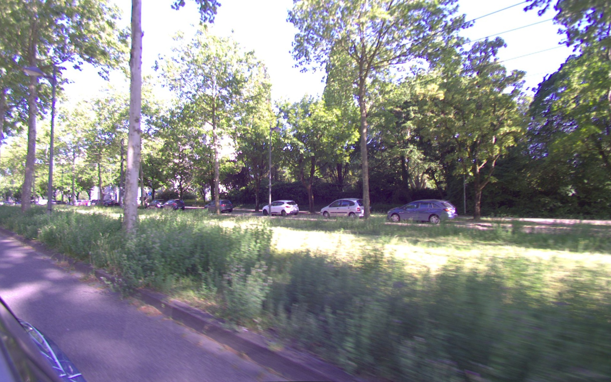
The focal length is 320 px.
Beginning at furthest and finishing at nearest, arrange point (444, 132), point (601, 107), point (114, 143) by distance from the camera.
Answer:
point (114, 143), point (444, 132), point (601, 107)

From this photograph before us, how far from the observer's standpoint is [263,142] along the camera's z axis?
37.0 metres

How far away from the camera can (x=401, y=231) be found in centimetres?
1270

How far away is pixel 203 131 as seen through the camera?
137 feet

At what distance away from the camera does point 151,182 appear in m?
53.5

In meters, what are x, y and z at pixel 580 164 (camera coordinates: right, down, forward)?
(21.47, -1.94, 24.36)

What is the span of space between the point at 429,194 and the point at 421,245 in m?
27.8

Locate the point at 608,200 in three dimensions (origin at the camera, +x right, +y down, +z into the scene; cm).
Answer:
(2177, 71, 2243)

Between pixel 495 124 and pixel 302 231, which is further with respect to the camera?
pixel 495 124

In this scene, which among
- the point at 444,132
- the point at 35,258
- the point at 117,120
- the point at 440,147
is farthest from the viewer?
the point at 117,120

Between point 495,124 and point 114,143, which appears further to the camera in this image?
point 114,143

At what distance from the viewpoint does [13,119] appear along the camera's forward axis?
29262 millimetres

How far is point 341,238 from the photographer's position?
10.5 m

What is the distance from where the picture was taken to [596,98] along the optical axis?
1700cm

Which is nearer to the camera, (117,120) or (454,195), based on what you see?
(454,195)

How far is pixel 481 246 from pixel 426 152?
2266cm

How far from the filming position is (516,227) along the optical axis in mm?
11619

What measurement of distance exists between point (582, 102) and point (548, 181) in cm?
568

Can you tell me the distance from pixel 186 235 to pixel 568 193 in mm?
27793

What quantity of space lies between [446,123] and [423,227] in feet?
48.0

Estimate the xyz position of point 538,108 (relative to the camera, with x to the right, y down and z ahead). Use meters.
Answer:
(18.45, -6.15, 24.62)

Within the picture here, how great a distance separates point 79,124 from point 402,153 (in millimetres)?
38070

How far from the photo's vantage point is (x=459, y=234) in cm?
1108
